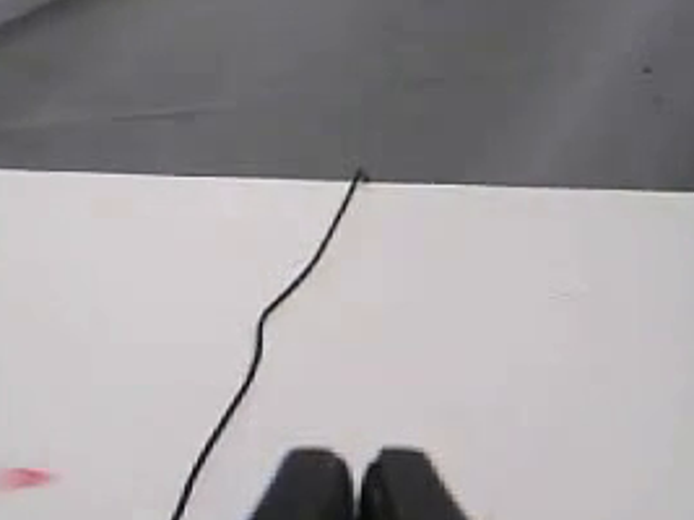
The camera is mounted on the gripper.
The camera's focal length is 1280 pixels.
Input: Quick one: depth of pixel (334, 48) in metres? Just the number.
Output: 1.23
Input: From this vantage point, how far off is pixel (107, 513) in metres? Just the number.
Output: 0.45
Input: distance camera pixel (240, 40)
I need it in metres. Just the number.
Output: 1.24
